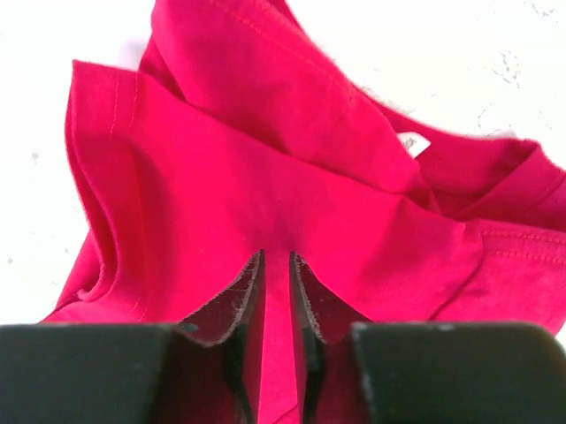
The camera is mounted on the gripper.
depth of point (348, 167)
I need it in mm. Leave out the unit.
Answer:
158
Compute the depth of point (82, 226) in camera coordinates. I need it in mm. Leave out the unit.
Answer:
174
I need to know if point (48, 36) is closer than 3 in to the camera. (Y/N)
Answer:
N
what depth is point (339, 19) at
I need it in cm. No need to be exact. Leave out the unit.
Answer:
15
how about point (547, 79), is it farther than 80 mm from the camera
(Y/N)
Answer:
Y
